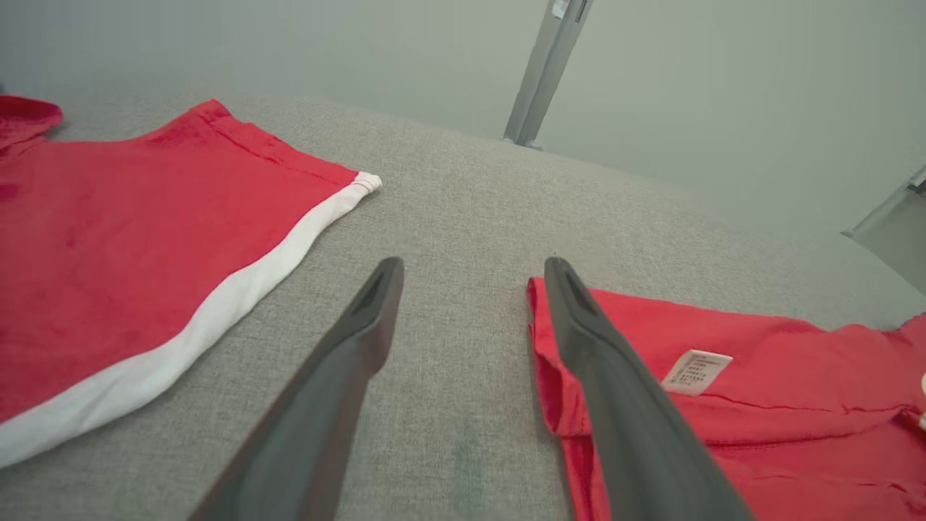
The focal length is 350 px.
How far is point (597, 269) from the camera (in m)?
0.257
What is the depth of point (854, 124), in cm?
71.5
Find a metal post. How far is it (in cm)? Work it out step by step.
Position in the image: (545, 71)
Opposite edges: (527, 63), (562, 75)
Apparent span = sqrt((562 - 527)^2 + (75 - 63)^2) = 37 px
Actual span ≈ 7.0 cm
Distance from the camera = focal length * actual span / apparent span = 350 * 7.0 / 37 = 66.2 cm
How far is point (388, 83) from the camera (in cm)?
64.3
